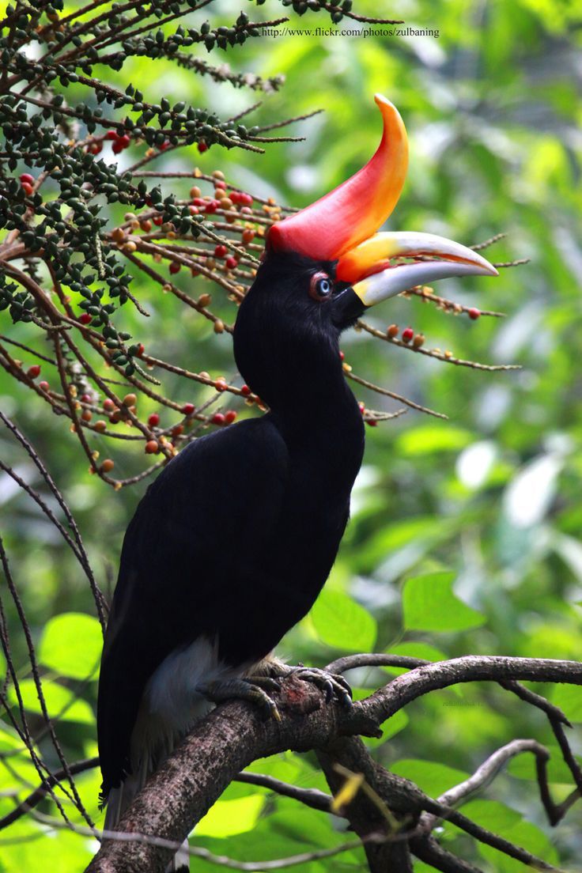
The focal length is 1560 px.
**How far does the camera sit from the bird perched on branch? Tell me briefly.**
The bird perched on branch is at a depth of 1.7m.

